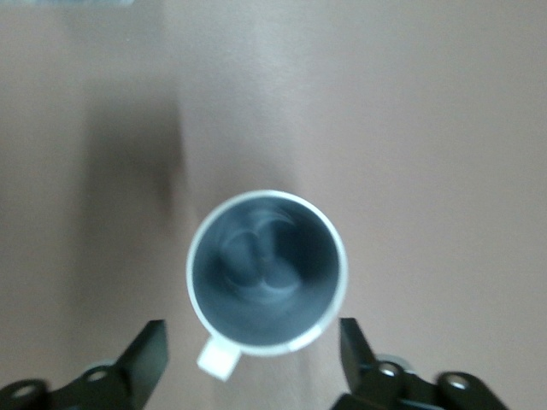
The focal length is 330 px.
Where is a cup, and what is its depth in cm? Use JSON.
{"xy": [267, 265], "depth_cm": 24.6}
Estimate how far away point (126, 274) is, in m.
0.255
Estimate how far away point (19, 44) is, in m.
0.264
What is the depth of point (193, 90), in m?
0.268
